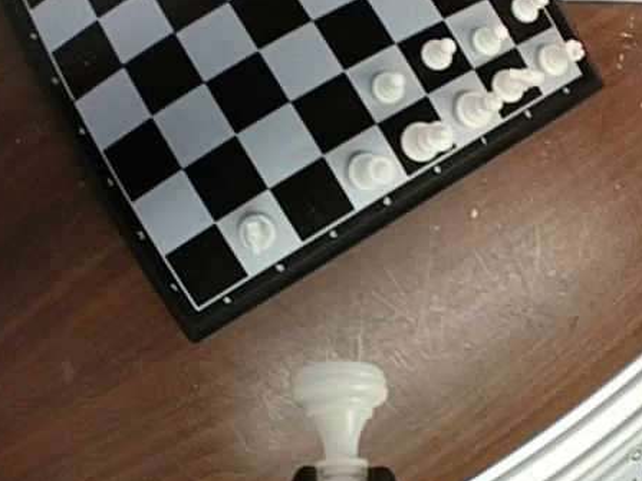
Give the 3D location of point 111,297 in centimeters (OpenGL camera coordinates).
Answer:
(-11.7, -3.2, -25.3)

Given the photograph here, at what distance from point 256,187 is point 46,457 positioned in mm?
222

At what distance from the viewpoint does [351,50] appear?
234 mm

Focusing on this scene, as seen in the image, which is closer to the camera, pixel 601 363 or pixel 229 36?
pixel 229 36

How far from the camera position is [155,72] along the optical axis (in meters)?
0.227

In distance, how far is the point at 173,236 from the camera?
0.236 m

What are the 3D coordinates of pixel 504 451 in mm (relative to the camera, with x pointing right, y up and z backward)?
(120, -139, -283)

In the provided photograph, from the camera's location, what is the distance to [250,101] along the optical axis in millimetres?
232

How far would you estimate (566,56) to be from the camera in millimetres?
220

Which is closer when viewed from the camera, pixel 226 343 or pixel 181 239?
pixel 181 239

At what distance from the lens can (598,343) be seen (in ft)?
0.921

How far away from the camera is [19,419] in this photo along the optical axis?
0.835 feet

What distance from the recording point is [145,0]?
0.728 ft

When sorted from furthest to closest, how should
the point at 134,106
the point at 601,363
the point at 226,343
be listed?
1. the point at 601,363
2. the point at 226,343
3. the point at 134,106

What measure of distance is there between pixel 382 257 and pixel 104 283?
15.6cm

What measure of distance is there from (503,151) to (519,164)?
25 mm

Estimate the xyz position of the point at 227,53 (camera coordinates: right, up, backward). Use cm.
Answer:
(-4.8, 9.4, -22.9)

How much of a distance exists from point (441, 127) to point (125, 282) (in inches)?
7.41

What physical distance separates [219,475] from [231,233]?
5.95 inches

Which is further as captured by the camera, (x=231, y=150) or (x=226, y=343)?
(x=226, y=343)

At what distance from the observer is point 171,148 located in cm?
23.2

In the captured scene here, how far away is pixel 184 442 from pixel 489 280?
0.204 metres

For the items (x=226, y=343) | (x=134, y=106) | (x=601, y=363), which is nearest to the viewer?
(x=134, y=106)
